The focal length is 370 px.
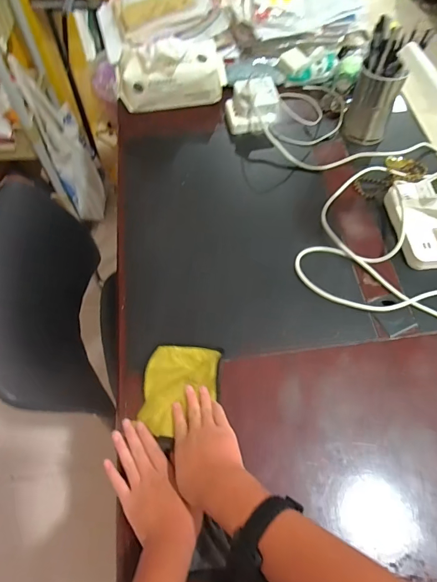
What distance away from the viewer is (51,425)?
50.01 inches

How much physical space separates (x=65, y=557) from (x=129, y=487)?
2.904ft

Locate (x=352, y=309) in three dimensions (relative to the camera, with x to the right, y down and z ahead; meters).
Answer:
(0.231, 0.032, 0.642)

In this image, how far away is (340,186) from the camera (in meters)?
0.773

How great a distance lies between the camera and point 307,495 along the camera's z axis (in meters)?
0.503

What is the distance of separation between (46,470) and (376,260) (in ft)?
3.923

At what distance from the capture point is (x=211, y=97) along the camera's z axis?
88.6cm

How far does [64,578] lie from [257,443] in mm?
979

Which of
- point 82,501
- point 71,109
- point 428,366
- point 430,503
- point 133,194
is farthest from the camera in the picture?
point 71,109

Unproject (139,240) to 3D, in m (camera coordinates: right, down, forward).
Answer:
(-0.148, -0.095, 0.701)

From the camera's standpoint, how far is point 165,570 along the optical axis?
15.65 inches

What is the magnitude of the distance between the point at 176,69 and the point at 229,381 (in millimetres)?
673

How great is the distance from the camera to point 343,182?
0.778 meters

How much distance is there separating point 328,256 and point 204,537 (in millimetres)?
483

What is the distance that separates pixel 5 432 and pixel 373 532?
1.187 m

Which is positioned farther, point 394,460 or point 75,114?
point 75,114

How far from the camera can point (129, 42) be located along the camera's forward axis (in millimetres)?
880

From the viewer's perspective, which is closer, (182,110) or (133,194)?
(133,194)

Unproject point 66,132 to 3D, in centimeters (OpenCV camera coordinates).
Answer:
(-53.8, -56.1, 132.4)

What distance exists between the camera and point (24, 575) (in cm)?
108.6

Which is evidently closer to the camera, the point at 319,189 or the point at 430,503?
the point at 430,503

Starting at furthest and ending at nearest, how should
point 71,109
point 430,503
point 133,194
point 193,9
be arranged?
point 71,109 → point 193,9 → point 133,194 → point 430,503

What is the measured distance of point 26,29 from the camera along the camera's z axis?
45.98 inches
